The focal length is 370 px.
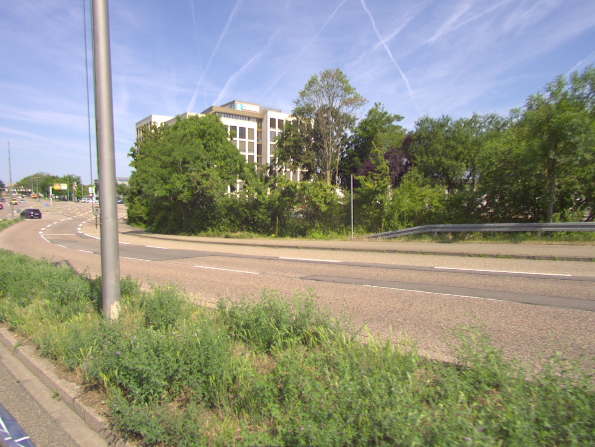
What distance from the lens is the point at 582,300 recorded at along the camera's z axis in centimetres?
560

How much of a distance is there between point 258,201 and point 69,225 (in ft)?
136

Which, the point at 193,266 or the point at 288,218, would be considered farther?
the point at 288,218

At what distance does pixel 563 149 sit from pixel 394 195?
9.14 m

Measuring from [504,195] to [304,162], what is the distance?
2334 cm

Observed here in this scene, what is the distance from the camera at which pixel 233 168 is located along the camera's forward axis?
40.9 m

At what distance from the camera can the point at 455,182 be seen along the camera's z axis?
110ft

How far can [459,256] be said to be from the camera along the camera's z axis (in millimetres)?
13168

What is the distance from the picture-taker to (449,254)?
13.4 metres

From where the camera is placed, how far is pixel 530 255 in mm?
11863

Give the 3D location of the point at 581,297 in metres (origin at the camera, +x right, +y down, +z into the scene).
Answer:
(4.47, 1.14, 6.01)

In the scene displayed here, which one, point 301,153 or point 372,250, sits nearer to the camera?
point 372,250

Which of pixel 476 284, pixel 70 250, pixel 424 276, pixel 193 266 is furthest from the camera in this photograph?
pixel 70 250

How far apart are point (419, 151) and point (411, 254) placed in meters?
21.1

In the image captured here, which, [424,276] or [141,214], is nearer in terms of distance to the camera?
[424,276]

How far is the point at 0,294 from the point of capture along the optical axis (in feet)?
22.6

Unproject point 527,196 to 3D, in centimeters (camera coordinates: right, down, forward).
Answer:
(1188, -138, 1959)

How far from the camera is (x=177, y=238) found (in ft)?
103

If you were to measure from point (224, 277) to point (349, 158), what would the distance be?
120 ft

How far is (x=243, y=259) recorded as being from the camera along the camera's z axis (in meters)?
14.2

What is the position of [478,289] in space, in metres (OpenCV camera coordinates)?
(3.20, 1.13, 6.70)

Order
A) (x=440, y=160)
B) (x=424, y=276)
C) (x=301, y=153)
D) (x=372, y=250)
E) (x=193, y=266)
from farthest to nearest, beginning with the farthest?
(x=301, y=153), (x=440, y=160), (x=372, y=250), (x=193, y=266), (x=424, y=276)

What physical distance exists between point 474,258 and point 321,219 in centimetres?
1492
